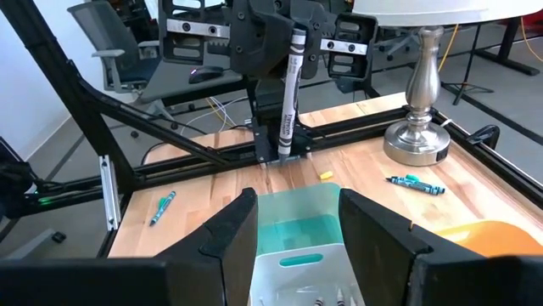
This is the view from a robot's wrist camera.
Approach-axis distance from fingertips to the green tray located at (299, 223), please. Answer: About 31.6 centimetres, forward only.
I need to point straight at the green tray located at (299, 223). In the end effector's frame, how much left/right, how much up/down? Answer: The gripper should go 2.8 centimetres to the right and 23.1 centimetres down.
